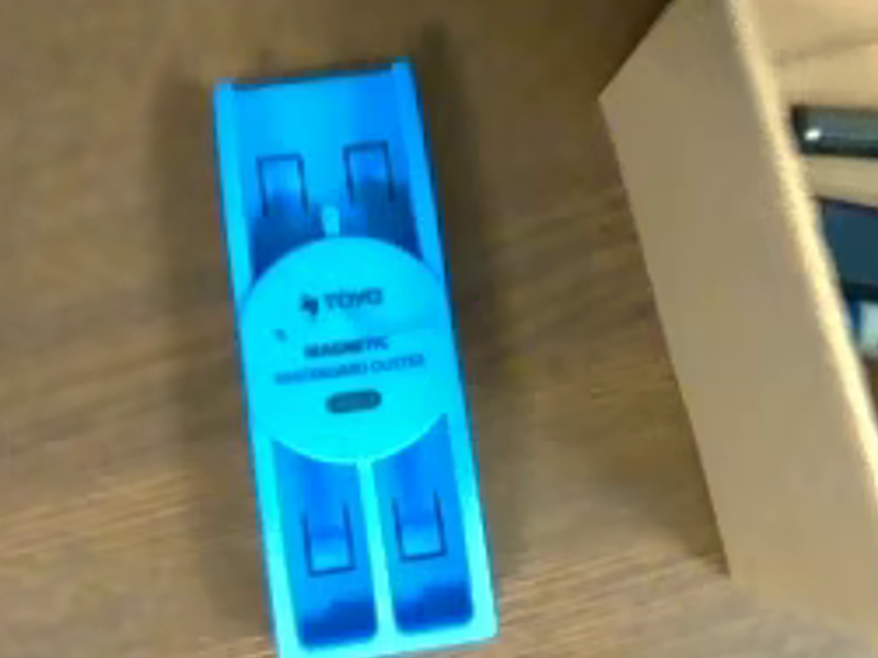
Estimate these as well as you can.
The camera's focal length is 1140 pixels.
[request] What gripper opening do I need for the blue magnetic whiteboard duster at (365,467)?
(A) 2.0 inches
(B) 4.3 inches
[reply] (A) 2.0 inches
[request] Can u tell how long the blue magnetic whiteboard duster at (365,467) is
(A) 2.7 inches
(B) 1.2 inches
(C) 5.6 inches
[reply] (C) 5.6 inches
